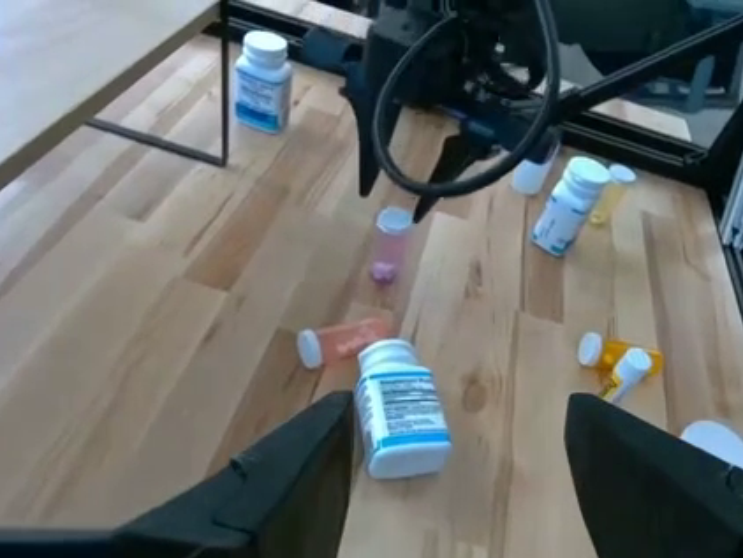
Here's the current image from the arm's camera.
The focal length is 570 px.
From the camera's perspective, does the white-capped medicine bottle near x=405, y=430 sit right or left of the hand? left
I need the labelled bottle near x=328, y=344 at the white cap near x=588, y=352. Do I move it left or right in the picture? right
In the image, is the labelled bottle near x=328, y=344 up or down from the white-capped medicine bottle near x=405, y=430? up
i'm wondering: would 10 cm forward take the fingertips past the labelled bottle near x=328, y=344? Reply YES or NO. NO
